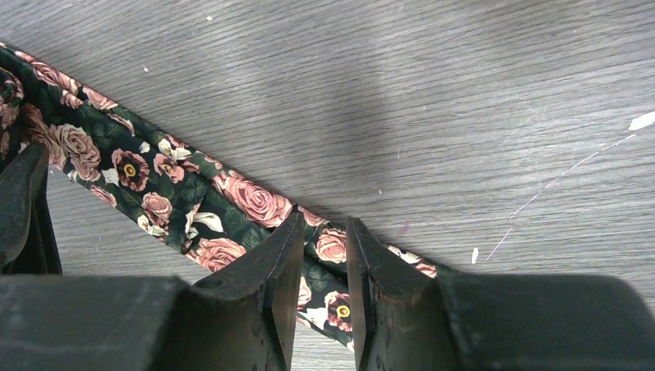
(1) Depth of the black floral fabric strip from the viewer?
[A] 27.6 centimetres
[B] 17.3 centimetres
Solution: B
